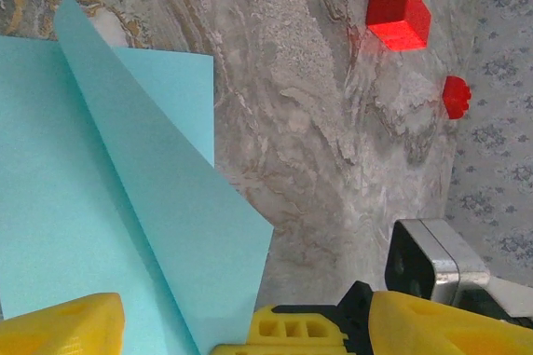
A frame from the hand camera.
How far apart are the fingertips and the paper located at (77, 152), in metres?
Around 0.08 m to the paper located at (77, 152).
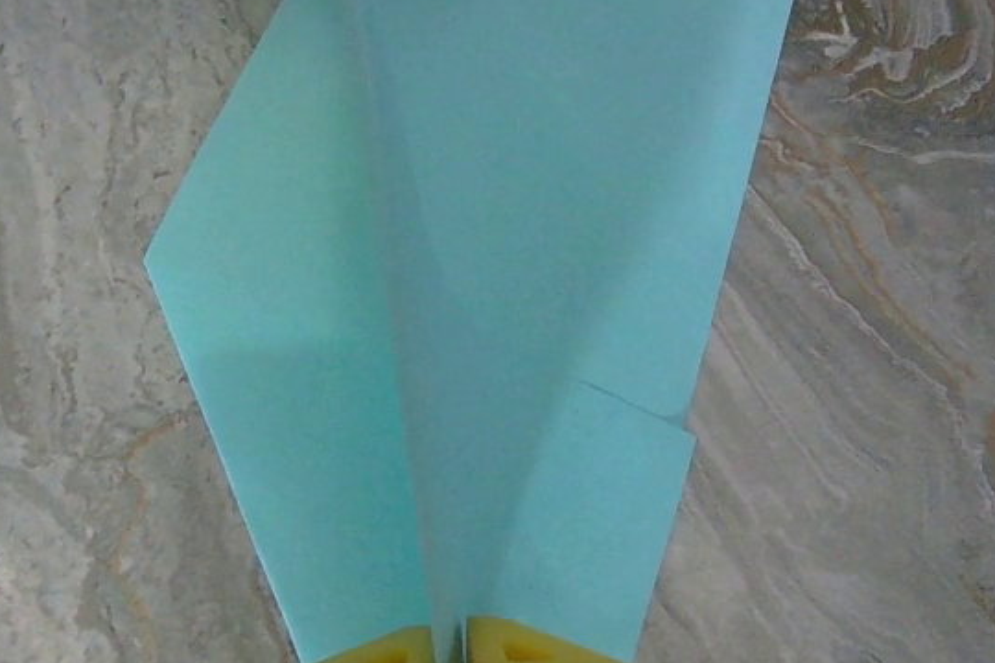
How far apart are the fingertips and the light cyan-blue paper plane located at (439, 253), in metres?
Around 0.07 m to the light cyan-blue paper plane located at (439, 253).
